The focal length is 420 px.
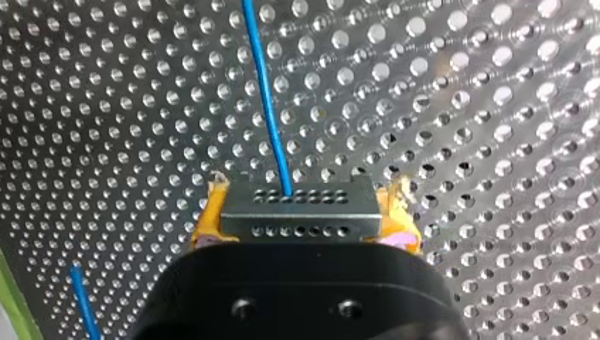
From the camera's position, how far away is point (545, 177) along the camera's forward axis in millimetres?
224

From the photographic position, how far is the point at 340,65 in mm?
236

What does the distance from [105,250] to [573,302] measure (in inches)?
13.79

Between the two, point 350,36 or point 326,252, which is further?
point 350,36

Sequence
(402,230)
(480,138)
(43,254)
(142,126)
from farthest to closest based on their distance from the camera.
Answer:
1. (43,254)
2. (142,126)
3. (480,138)
4. (402,230)

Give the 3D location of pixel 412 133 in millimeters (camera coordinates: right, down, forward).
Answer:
(64, -23, 238)

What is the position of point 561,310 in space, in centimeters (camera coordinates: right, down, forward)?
(15.6, 8.1, 25.2)

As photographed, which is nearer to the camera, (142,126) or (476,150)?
(476,150)

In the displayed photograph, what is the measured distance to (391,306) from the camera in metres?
0.073

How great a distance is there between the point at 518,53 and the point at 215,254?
186 mm

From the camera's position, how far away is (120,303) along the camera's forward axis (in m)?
0.394

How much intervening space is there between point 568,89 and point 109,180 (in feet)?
1.016

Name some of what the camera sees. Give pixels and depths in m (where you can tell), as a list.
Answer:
- blue cable (265, 92)
- grey connector (333, 203): 0.118 m

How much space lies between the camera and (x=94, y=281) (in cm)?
39.4

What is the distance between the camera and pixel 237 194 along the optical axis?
0.410 ft

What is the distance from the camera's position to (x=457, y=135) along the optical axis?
23.2 cm

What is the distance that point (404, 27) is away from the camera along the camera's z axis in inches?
8.57

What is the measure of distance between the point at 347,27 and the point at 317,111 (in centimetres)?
5.0
